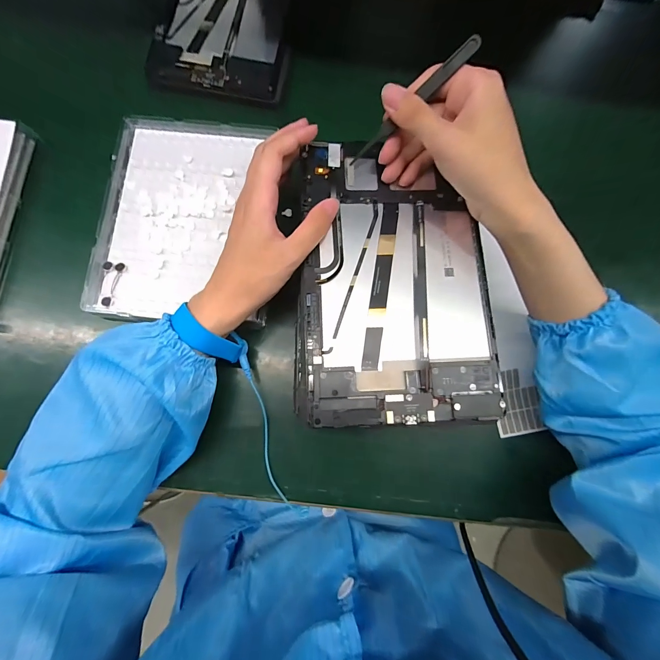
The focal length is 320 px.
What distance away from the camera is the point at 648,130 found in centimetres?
63.7

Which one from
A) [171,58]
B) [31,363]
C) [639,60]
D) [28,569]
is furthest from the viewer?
[639,60]

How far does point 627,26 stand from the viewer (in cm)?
63.8

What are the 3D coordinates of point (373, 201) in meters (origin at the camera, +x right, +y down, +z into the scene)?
(0.037, -0.108, 0.269)

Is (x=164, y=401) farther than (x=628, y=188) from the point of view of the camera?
No

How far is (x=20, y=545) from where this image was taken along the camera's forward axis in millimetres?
212

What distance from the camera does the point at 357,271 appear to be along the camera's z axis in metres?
0.257

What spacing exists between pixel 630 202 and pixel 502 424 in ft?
2.275

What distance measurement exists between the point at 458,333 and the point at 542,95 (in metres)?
0.898

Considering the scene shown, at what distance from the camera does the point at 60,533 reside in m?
0.223

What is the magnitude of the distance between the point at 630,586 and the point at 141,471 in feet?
1.128

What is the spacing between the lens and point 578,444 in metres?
0.278

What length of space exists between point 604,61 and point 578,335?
826mm

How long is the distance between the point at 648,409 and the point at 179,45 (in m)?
0.590

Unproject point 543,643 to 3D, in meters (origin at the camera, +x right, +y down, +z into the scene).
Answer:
(0.142, 0.209, 0.212)

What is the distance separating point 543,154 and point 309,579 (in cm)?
103.1

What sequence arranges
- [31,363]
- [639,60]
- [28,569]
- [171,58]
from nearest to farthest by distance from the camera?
[28,569]
[31,363]
[171,58]
[639,60]

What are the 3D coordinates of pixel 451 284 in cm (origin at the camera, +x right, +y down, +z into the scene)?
(9.9, -3.7, 25.9)

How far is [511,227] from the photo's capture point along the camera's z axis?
0.231 m

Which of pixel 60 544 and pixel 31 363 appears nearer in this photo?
pixel 60 544

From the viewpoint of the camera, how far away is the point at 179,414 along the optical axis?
24.1 centimetres

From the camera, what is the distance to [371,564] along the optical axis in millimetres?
336

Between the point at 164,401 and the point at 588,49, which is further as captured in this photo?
the point at 588,49
